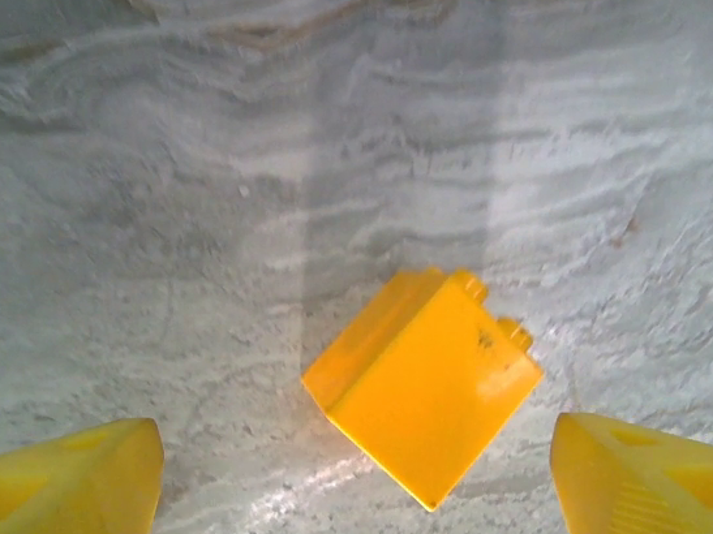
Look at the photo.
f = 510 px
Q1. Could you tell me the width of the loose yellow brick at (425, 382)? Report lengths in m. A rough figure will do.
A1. The real-world width of the loose yellow brick at (425, 382) is close to 0.04 m.

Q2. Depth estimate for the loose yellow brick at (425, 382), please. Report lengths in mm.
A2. The distance from the camera to the loose yellow brick at (425, 382) is 104 mm.

